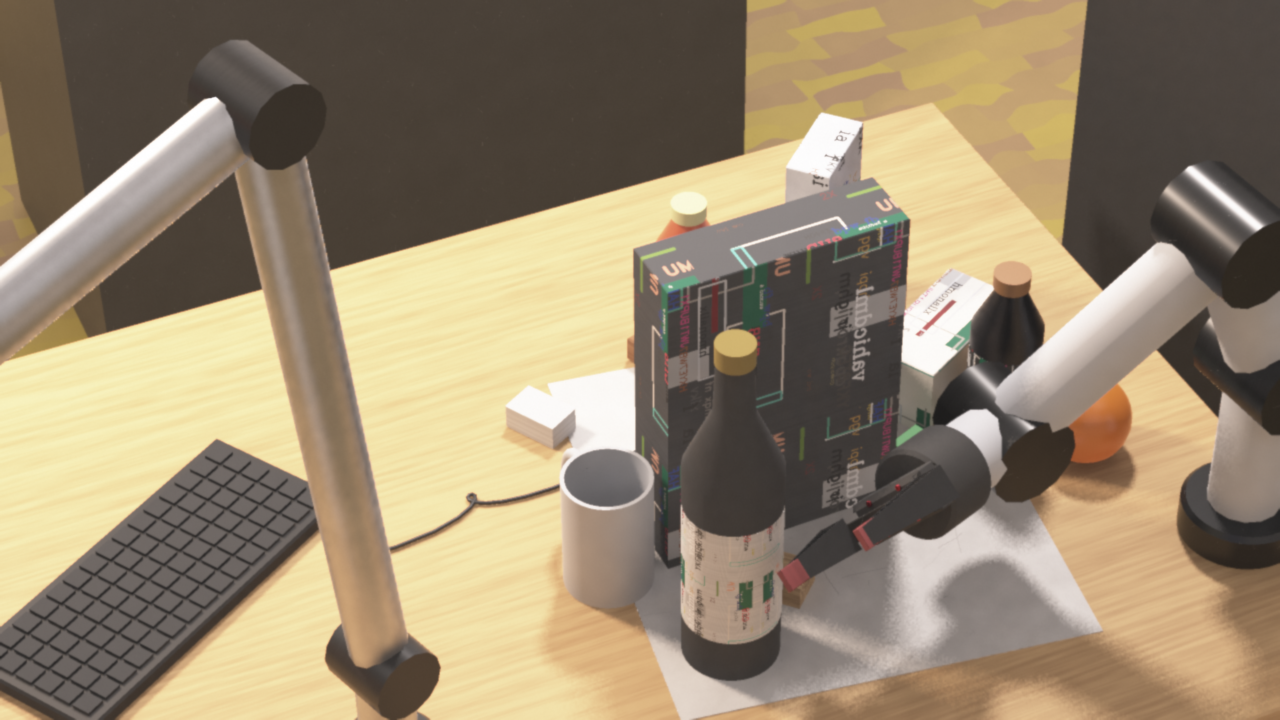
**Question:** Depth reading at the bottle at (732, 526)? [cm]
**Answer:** 217 centimeters.

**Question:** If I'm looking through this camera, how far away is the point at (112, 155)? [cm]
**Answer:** 363 centimeters.

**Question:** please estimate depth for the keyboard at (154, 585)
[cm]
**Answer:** 233 centimeters.

